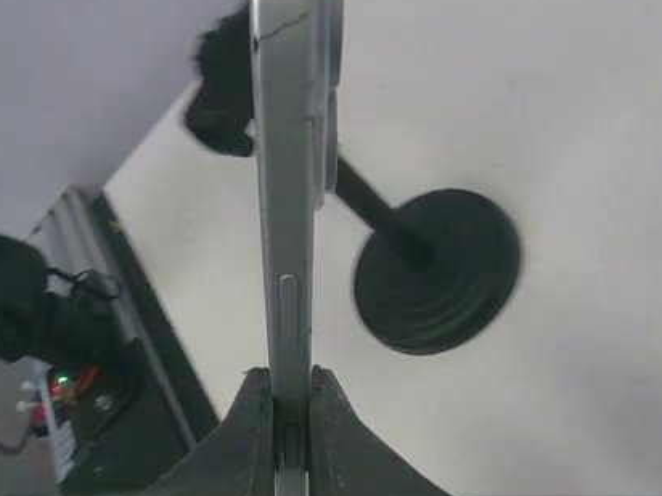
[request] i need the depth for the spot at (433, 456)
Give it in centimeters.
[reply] 33.7
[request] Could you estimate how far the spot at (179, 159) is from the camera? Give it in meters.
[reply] 0.686
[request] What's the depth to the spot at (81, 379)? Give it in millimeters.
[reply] 557
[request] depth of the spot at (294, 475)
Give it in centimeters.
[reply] 11.7
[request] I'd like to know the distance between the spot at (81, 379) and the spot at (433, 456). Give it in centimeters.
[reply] 36.1
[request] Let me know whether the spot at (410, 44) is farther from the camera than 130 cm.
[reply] no
